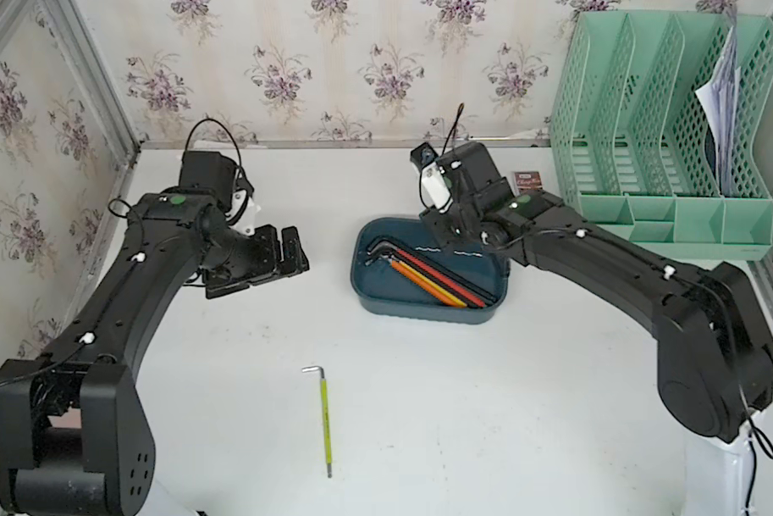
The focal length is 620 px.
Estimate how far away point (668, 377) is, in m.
0.53
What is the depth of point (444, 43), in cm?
111.8
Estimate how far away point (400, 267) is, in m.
1.04
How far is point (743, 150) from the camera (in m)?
1.12
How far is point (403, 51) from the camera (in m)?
1.12
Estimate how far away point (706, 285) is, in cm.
54.7
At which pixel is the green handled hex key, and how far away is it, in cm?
(328, 429), 86.9 cm
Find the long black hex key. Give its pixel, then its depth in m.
(382, 238), 1.049 m
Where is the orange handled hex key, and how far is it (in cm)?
(427, 288), 100.7 cm
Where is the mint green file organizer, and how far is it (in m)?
(667, 130), 1.248 m
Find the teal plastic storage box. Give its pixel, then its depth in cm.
(384, 291), 106.2 cm
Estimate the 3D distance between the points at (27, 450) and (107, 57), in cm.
84.1
